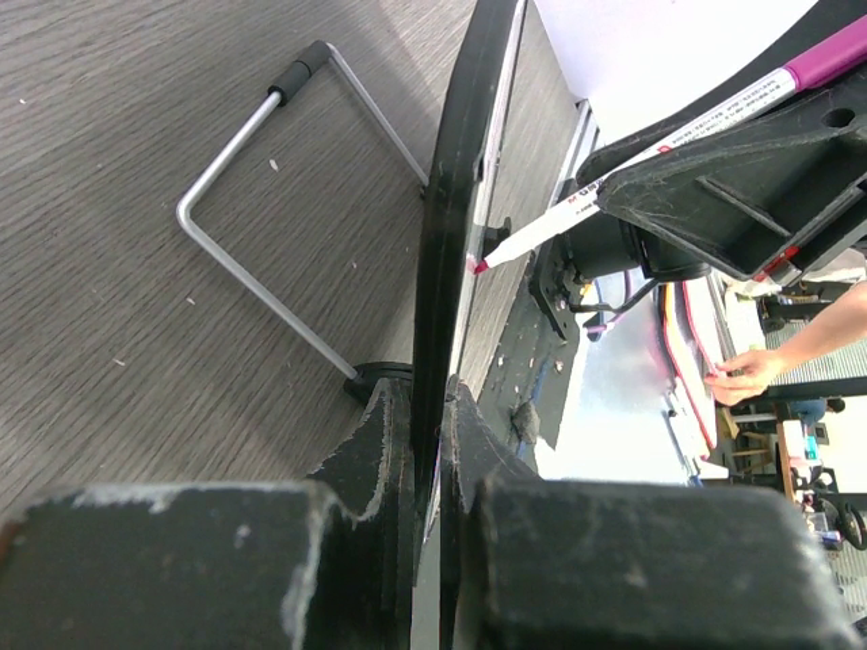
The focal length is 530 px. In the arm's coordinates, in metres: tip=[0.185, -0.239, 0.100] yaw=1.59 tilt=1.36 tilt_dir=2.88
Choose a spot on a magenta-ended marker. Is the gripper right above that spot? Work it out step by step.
Magenta-ended marker: pixel (841, 50)
Spot straight below the gripper: (236, 425)
Error right in the picture ≈ 0.082 m
Error up in the picture ≈ 0.117 m
Picture right, in the arm's axes = (cos(yaw), sin(yaw)) = (cos(1.59), sin(1.59)) = (-0.019, 1.000)
Picture up, in the arm's axes = (-sin(yaw), cos(yaw)) = (-1.000, -0.019)
Move = error right · picture right + error up · picture up = 0.082 · (-0.019, 1.000) + 0.117 · (-1.000, -0.019) = (-0.119, 0.080) m
Target = tip + move = (0.185, -0.239) + (-0.119, 0.080) = (0.066, -0.159) m
Length of the move = √((-0.119)² + 0.080²) = 0.143 m
Lined up (within 0.02 m)? 0.143 ≥ 0.02, so no
